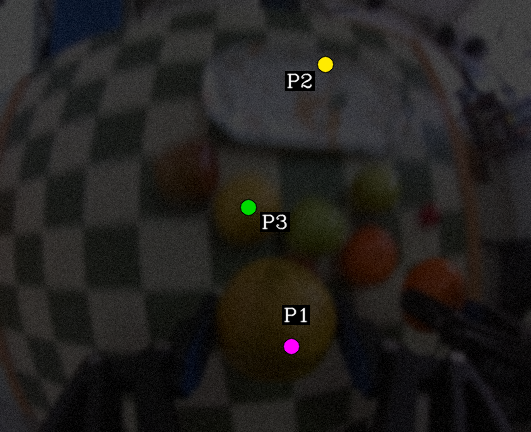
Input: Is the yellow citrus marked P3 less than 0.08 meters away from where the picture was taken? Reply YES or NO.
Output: NO
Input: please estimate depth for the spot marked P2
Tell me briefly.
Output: About 0.284 meters from the camera.
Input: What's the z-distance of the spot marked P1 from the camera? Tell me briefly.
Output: Approximately 0.080 meters.
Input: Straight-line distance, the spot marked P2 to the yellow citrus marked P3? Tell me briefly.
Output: approx 0.243 meters
